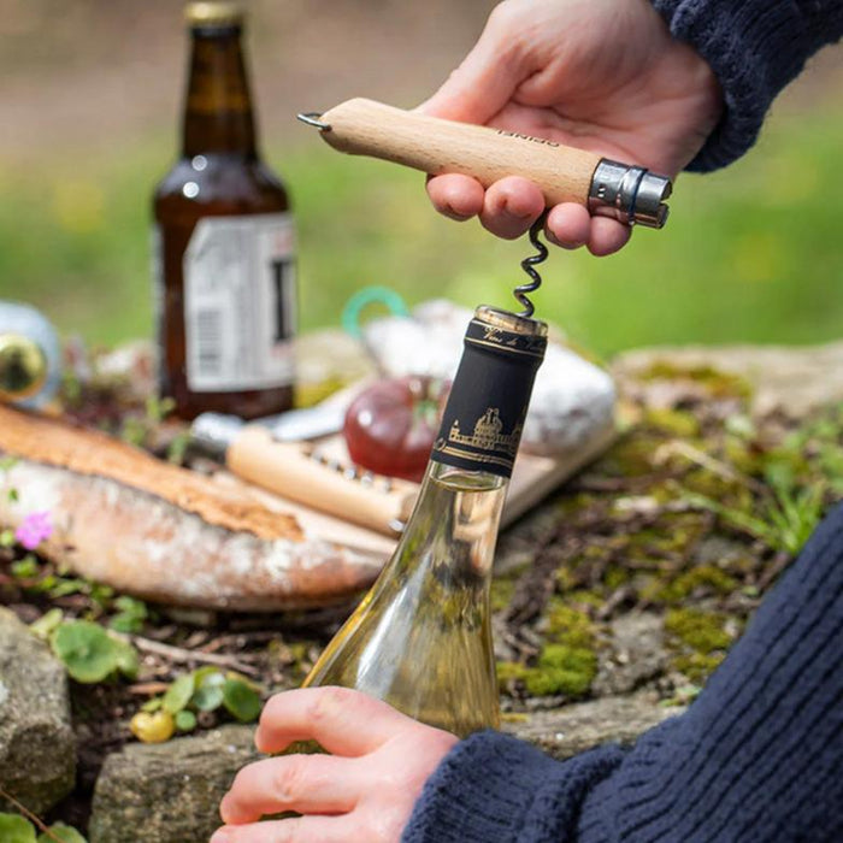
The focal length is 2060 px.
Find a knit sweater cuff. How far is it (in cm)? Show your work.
Location: (505, 794)
Edges: (413, 811), (618, 762)
Span in pixels = sqrt((618 - 413)^2 + (811 - 762)^2) = 211 px
Real span: about 7.2 cm
Distance from the camera = focal length * real span / span in pixels = 2060 * 7.2 / 211 = 70.3 cm
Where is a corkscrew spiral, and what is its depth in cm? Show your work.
Location: (530, 269)
Edges: (523, 316), (544, 212)
Span in pixels = sqrt((544 - 523)^2 + (316 - 212)^2) = 106 px
Real span: about 3.9 cm
Distance from the camera = focal length * real span / span in pixels = 2060 * 3.9 / 106 = 75.8 cm
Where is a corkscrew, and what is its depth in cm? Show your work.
Location: (497, 164)
Edges: (302, 113), (667, 211)
Span in pixels = sqrt((667 - 302)^2 + (211 - 113)^2) = 378 px
Real span: about 14.0 cm
Distance from the camera = focal length * real span / span in pixels = 2060 * 14.0 / 378 = 76.3 cm
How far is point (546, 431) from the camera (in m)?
1.184
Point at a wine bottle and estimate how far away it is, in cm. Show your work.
Location: (448, 549)
Edges: (405, 712), (513, 314)
Span in pixels = sqrt((513 - 405)^2 + (712 - 314)^2) = 412 px
Real span: about 15.9 cm
Distance from the camera = focal length * real span / span in pixels = 2060 * 15.9 / 412 = 79.5 cm
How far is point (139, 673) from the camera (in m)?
0.943
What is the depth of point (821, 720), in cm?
66.0
